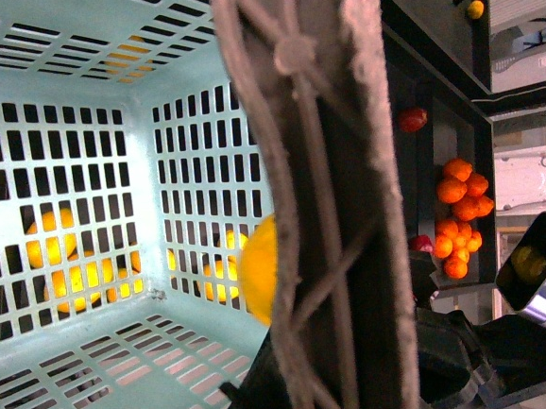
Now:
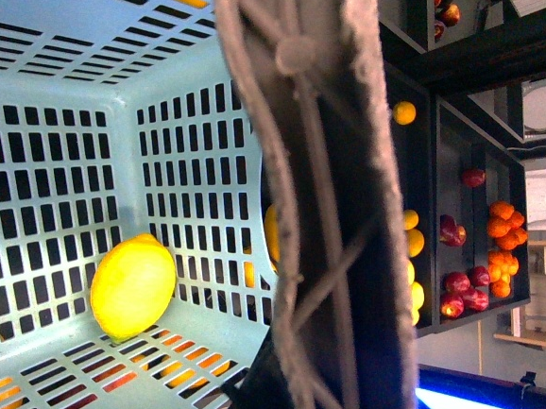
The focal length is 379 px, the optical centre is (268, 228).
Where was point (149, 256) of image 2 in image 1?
moved
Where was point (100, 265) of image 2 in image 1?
moved
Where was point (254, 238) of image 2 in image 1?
moved
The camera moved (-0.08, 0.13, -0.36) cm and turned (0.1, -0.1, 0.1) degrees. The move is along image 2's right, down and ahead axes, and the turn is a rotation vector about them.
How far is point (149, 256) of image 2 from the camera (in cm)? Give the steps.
Match in image 1: it moved, so can't triangulate
Estimated depth ≈ 30.2 cm
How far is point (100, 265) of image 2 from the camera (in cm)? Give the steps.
Match in image 1: it moved, so can't triangulate
Estimated depth ≈ 29.5 cm
